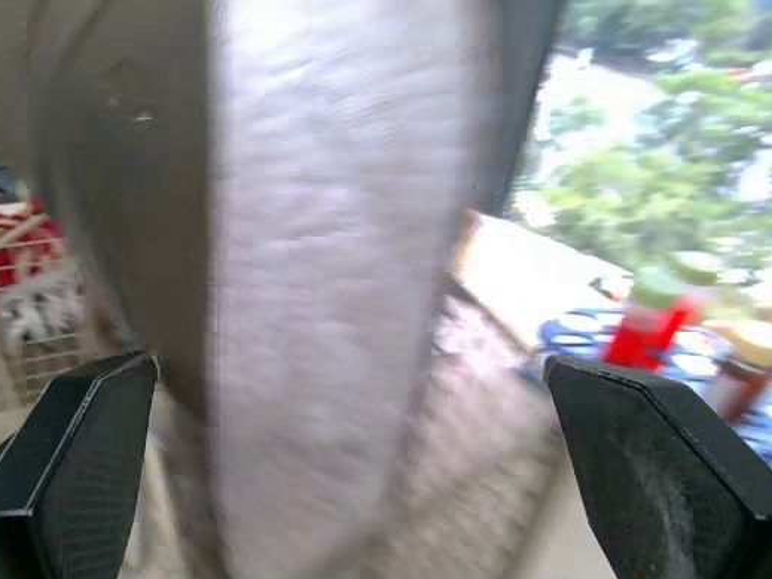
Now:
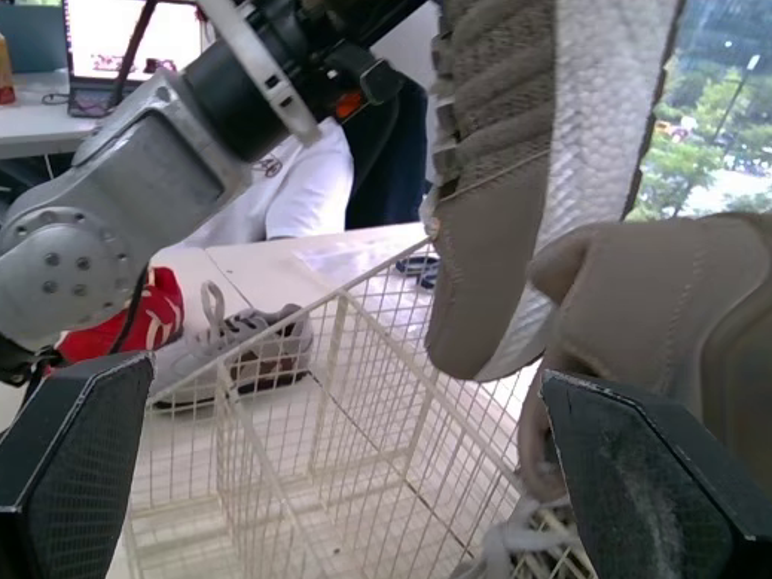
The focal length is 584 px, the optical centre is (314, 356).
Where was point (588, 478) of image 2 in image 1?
on the gripper
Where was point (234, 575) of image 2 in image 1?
hidden
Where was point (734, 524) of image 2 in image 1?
on the gripper
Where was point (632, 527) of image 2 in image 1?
on the gripper
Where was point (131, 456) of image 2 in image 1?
on the gripper
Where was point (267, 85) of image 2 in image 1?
out of view
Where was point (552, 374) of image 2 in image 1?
on the gripper
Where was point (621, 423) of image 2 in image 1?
on the gripper
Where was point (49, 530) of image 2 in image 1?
on the gripper
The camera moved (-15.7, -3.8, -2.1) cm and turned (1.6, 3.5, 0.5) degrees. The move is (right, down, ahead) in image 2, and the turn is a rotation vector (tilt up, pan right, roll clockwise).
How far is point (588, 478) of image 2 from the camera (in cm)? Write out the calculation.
Match in image 1: it moves with the camera, so can't triangulate
Depth by eye ~ 8.9 cm
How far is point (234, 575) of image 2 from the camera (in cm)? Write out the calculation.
Match in image 1: hidden, so can't triangulate
Depth by eye ~ 37.4 cm
